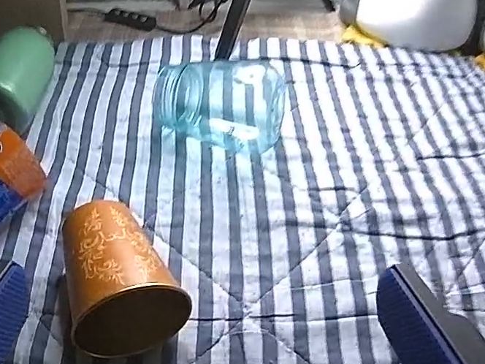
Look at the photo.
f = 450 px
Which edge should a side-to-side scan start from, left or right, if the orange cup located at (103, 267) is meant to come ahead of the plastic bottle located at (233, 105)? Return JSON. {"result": "left"}
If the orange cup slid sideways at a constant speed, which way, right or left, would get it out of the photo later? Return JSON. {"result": "right"}
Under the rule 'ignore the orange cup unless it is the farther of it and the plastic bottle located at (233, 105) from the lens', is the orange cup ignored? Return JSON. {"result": "yes"}
